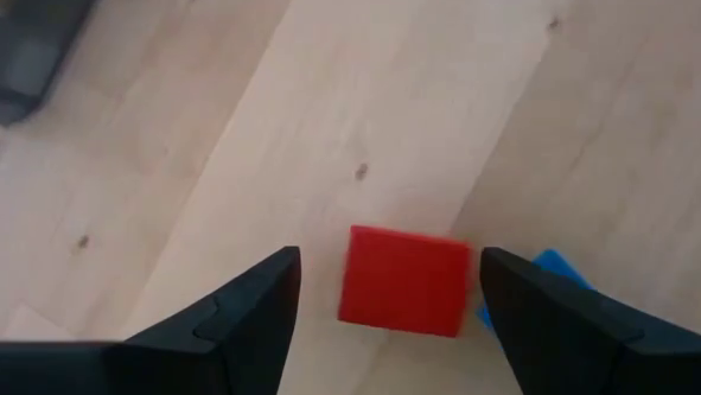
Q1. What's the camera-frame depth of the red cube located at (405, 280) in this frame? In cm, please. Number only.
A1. 11.2

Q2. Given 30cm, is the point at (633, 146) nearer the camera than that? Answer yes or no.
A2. yes

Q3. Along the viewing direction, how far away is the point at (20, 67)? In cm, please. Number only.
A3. 15.1

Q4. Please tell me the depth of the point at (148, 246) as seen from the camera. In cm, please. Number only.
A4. 15.2

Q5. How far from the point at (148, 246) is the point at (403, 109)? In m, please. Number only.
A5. 0.113

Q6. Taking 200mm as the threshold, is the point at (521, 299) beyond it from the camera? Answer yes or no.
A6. no

